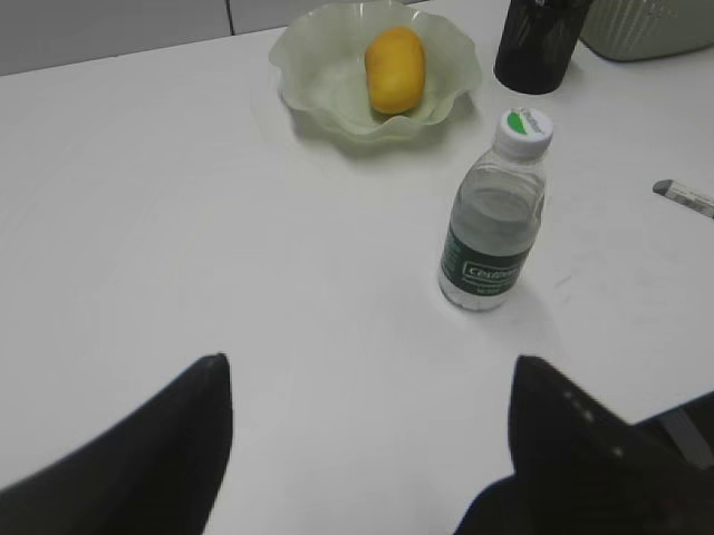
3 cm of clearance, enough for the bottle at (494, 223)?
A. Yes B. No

B. No

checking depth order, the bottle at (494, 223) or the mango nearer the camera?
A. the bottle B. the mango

A. the bottle

